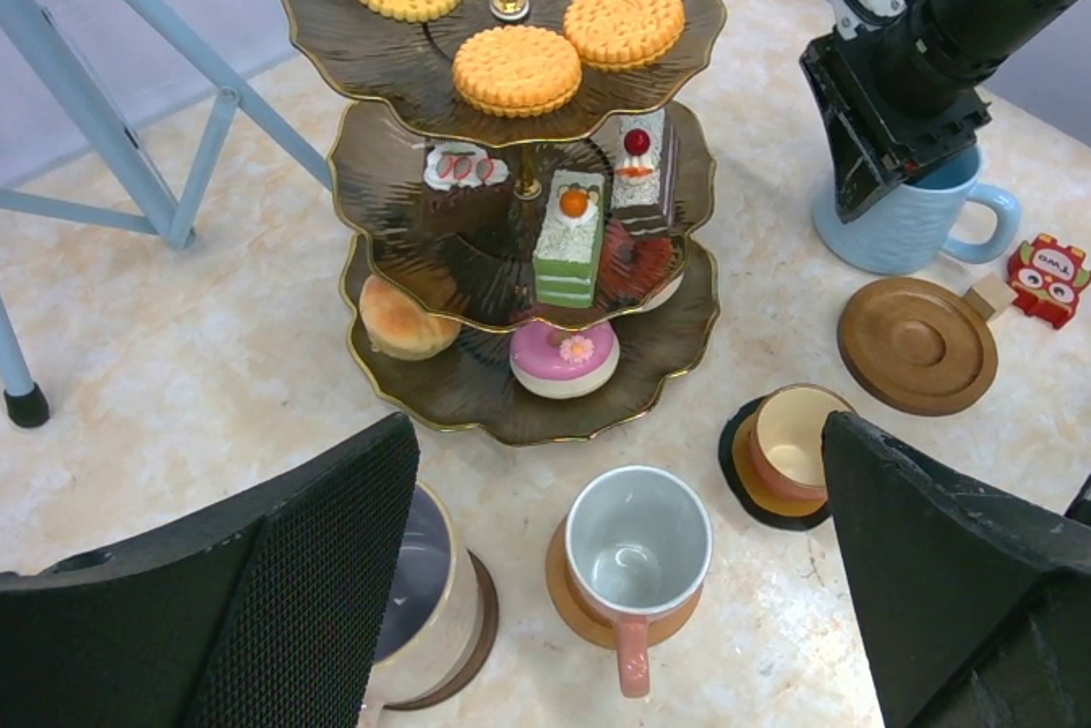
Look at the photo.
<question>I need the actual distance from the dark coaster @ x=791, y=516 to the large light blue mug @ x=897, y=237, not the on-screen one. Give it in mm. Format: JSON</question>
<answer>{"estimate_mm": 215}</answer>
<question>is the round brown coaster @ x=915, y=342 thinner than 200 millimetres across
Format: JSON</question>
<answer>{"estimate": true}</answer>
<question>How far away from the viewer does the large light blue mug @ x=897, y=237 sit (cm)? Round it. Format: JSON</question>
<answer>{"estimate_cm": 50}</answer>
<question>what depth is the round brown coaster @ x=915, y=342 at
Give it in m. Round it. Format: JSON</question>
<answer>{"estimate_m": 0.49}</answer>
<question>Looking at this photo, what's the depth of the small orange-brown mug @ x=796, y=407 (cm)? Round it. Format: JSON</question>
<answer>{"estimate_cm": 40}</answer>
